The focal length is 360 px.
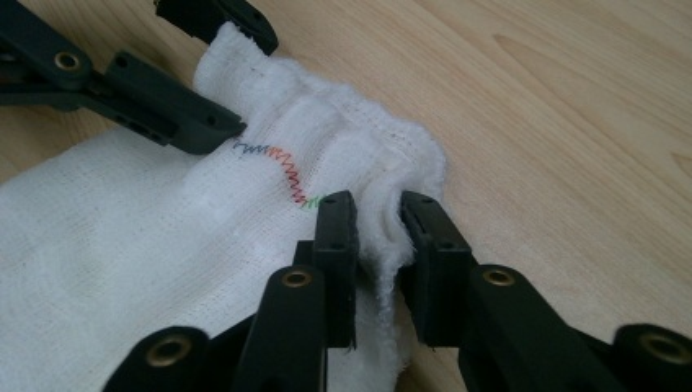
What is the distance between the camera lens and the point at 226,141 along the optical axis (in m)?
0.10

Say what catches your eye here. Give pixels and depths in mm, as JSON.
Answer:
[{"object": "cloth", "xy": [123, 237], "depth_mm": 92}]

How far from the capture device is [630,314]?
100 mm

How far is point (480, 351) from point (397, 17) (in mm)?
141

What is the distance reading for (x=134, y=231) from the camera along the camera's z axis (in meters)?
0.09

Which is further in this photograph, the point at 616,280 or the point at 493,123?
the point at 493,123

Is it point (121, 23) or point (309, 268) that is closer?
point (309, 268)

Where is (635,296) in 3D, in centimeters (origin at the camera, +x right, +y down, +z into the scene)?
(8.4, 2.9, 10.2)

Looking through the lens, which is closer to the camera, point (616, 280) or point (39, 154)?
point (616, 280)

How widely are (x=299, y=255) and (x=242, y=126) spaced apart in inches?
1.72

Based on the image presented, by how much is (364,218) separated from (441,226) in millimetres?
19

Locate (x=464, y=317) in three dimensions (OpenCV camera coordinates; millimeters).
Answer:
(23, 24, 68)

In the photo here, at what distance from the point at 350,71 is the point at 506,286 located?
0.11 m

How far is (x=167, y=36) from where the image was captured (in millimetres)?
162

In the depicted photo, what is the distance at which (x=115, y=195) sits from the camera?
0.318 ft

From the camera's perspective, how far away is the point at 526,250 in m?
0.11

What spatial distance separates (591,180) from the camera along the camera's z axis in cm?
11.8

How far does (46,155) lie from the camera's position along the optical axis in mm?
140
